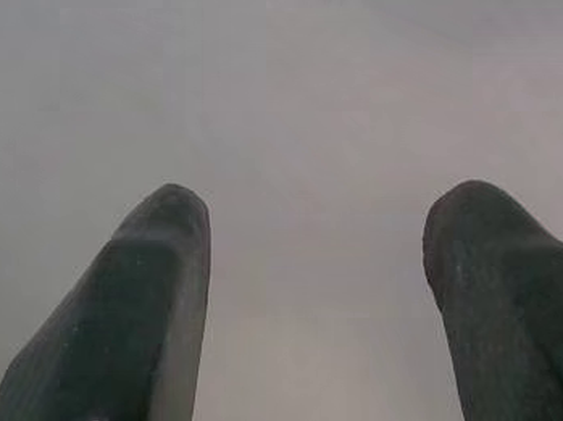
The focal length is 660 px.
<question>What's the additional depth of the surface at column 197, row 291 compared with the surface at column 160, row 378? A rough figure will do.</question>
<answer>2 centimeters.</answer>
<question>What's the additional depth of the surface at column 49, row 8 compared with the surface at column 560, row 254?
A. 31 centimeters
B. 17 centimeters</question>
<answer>B</answer>
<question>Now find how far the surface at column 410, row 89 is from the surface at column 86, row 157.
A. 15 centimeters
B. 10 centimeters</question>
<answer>A</answer>
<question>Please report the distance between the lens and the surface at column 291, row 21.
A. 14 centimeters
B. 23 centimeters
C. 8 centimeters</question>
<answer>B</answer>
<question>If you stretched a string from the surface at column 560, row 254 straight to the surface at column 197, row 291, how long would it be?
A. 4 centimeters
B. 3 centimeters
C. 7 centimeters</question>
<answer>A</answer>
